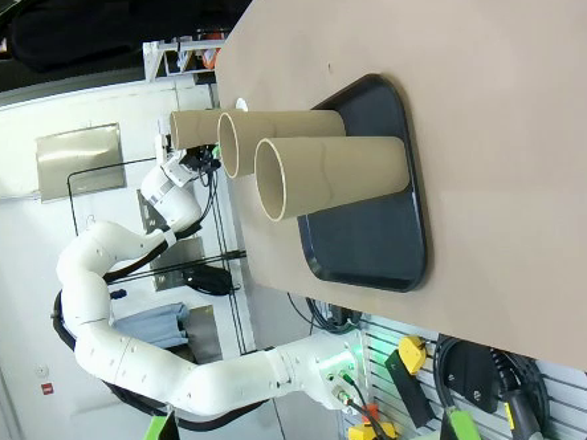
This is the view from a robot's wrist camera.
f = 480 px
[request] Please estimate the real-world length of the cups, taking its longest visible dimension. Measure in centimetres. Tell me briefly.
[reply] The overall length of the cups works out to 16.7 cm.
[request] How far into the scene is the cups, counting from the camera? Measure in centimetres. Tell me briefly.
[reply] Looking through the camera, the cups is about 46.6 cm away.
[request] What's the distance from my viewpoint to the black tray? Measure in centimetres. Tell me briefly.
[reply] The distance from the camera to the black tray is 60.6 cm.
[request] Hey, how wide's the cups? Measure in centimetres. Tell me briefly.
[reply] The width of the cups is 7.3 cm.
